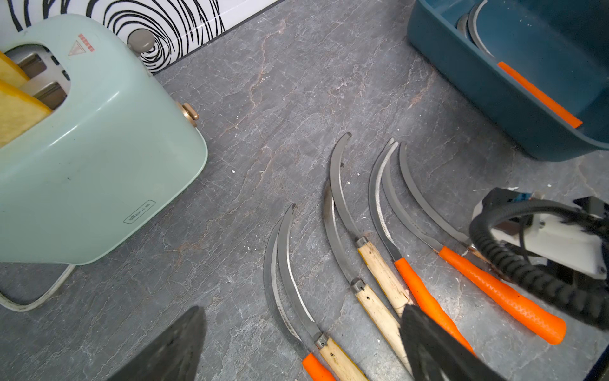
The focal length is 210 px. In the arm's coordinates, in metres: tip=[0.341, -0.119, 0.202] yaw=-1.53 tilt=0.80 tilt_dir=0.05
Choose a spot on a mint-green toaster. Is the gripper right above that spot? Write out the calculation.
Mint-green toaster: pixel (96, 168)
Where the gripper would land: (303, 284)
Gap right in the image ≈ -0.189 m
Gap up in the image ≈ 0.100 m
Image right, in the arm's axes = (cos(yaw), sin(yaw)) = (cos(-1.53), sin(-1.53)) = (0.041, -0.999)
Image up, in the arm's axes = (-sin(yaw), cos(yaw)) = (0.999, 0.041)
Move = gap right * image right + gap up * image up = -0.189 * (0.041, -0.999) + 0.100 * (0.999, 0.041) = (0.092, 0.193) m
Target = tip + move = (0.341, -0.119) + (0.092, 0.193) = (0.433, 0.074) m
Length of the move = sqrt(0.092^2 + 0.193^2) = 0.214 m
Lined up (within 0.02 m)? 0.214 >= 0.02, so no
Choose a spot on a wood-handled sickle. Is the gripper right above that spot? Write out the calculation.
Wood-handled sickle: pixel (398, 295)
Where the gripper would land: (303, 284)
Gap right in the image ≈ 0.114 m
Gap up in the image ≈ -0.012 m
Image right, in the arm's axes = (cos(yaw), sin(yaw)) = (cos(-1.53), sin(-1.53)) = (0.041, -0.999)
Image up, in the arm's axes = (-sin(yaw), cos(yaw)) = (0.999, 0.041)
Move = gap right * image right + gap up * image up = 0.114 * (0.041, -0.999) + (-0.012) * (0.999, 0.041) = (-0.007, -0.114) m
Target = tip + move = (0.341, -0.119) + (-0.007, -0.114) = (0.334, -0.233) m
Length of the move = sqrt((-0.007)^2 + (-0.114)^2) = 0.114 m
Lined up (within 0.02 m)? 0.114 >= 0.02, so no
